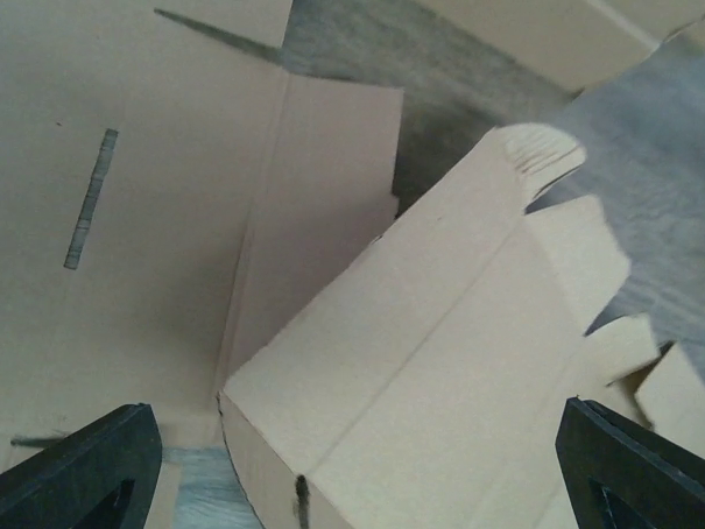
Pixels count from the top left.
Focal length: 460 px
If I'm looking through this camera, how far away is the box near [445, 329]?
20.6 centimetres
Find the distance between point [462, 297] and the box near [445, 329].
1.7 centimetres
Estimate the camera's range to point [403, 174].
25.2 centimetres
